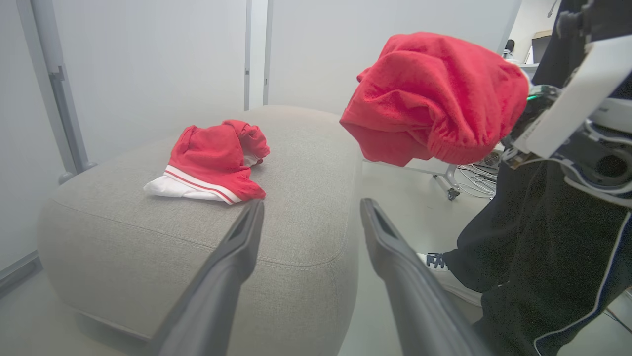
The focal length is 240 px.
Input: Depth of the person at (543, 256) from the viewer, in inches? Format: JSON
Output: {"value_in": 14.8}
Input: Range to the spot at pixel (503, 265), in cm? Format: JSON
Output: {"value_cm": 55.6}
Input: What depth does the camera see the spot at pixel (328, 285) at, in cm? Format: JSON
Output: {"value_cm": 32.5}
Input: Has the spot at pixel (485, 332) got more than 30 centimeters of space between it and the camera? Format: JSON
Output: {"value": true}
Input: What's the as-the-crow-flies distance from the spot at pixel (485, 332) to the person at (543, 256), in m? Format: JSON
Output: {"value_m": 0.238}
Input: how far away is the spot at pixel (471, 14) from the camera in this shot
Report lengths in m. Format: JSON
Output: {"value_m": 1.053}
